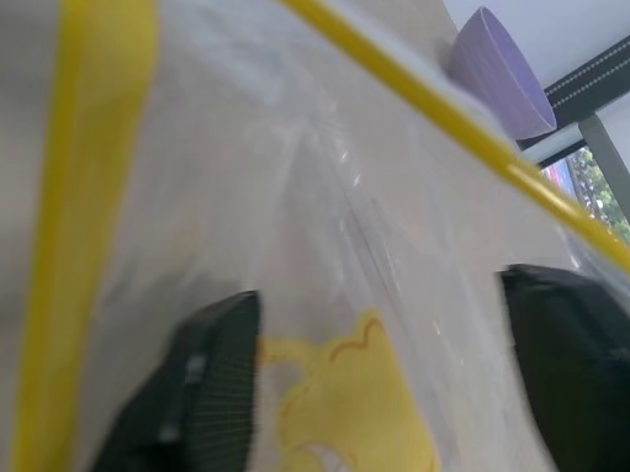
**Question:** How far from the camera would you say the surface at (575, 305) is? In inches, please.
**Answer:** Approximately 2.9 inches

**Question:** From this vantage point, how far off is the surface at (170, 243)? In inches, please.
**Answer:** Approximately 4.9 inches

**Question:** Let me know the depth of the surface at (301, 365). In inches, please.
**Answer:** Approximately 5.4 inches

**Question:** What's the camera's distance to the surface at (536, 409)? In inches, please.
**Answer:** Approximately 3.2 inches

**Question:** Depth estimate for the surface at (25, 356), please. In inches, please.
**Answer:** Approximately 3.7 inches

